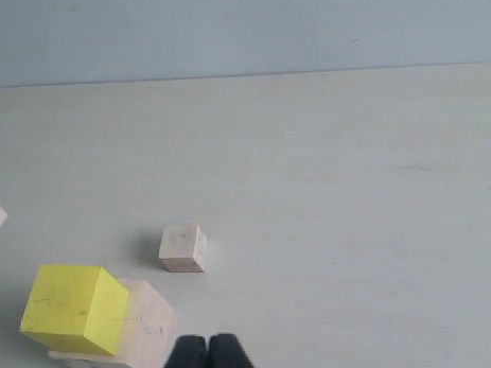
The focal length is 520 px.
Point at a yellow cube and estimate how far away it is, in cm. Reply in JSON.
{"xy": [76, 310], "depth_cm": 41.9}
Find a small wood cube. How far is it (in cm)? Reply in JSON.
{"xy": [185, 241], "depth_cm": 54.1}
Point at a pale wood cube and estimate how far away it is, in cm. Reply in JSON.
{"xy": [142, 352], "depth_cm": 48.2}
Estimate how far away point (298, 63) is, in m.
0.645
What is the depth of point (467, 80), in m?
0.576
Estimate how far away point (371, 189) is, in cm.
54.8
